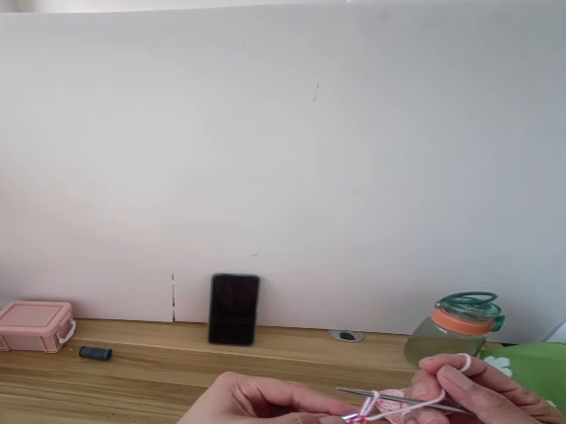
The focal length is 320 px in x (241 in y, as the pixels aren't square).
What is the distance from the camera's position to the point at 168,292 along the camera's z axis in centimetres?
61.1

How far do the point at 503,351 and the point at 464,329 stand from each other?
0.06 meters

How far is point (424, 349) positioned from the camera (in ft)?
1.75

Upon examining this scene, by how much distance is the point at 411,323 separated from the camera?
64.0 cm

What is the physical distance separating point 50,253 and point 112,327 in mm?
340

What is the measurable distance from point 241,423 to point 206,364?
1.125 feet

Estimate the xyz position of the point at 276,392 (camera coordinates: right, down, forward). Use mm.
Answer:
(-1, 153, 189)

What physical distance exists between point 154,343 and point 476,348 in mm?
482

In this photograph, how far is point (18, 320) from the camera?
0.38m

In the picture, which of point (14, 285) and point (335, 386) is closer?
point (335, 386)

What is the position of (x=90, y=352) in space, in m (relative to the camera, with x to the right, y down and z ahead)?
(-0.294, 0.291, 0.397)

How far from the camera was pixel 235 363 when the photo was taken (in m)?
0.46

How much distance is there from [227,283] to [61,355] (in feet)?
1.05

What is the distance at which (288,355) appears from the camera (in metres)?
0.50

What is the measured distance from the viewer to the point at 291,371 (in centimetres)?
45.6

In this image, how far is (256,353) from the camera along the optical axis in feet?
1.62

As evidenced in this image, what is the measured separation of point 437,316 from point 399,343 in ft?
0.38

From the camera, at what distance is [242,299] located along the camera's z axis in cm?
50.1

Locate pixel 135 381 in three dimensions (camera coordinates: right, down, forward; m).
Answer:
(-0.203, 0.324, 0.372)
